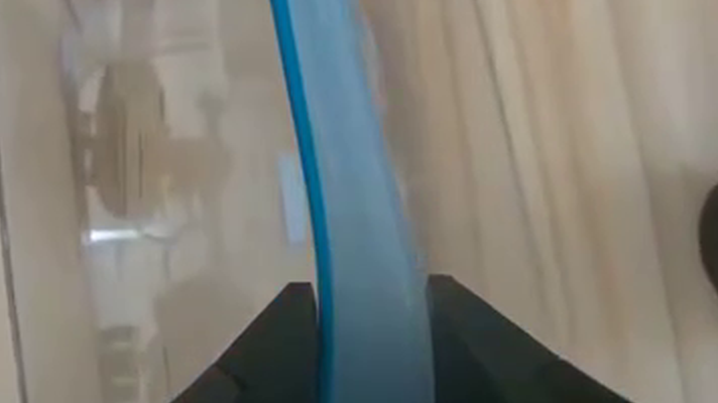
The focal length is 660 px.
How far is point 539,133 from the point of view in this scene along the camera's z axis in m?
0.331

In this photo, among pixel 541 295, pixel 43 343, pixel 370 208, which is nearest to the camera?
pixel 370 208

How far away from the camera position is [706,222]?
1.117ft

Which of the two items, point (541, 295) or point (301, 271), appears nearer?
point (301, 271)

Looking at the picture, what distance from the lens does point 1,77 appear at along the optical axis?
0.889 feet

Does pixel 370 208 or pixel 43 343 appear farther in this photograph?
pixel 43 343

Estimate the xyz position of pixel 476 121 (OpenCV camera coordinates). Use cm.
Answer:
(5.6, -3.9, 32.3)

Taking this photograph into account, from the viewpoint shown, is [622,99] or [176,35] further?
[622,99]

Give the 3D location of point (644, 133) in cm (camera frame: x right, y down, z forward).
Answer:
(14.5, -3.5, 34.6)

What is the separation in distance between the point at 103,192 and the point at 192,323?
68 mm

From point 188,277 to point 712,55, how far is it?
298 millimetres

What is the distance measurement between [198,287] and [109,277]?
3.8 cm

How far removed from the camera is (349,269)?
0.091m

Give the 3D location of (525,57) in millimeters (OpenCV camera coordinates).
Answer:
(83, -73, 336)

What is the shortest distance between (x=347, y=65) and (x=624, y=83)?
292 mm

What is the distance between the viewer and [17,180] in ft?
0.873

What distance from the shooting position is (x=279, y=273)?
0.288m

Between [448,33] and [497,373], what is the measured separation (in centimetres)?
27.5

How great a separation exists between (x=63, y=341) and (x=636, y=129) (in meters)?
0.292

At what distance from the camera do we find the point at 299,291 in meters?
0.099

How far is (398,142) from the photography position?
0.311m

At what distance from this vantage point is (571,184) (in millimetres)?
331

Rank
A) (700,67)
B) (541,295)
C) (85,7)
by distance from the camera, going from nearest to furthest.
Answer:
(85,7), (541,295), (700,67)
